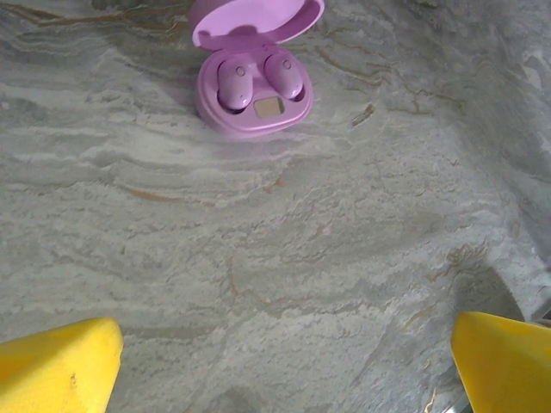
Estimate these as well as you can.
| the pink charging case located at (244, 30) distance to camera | 6.1 inches |
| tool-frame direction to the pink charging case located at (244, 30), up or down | up |
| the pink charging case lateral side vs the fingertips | left |
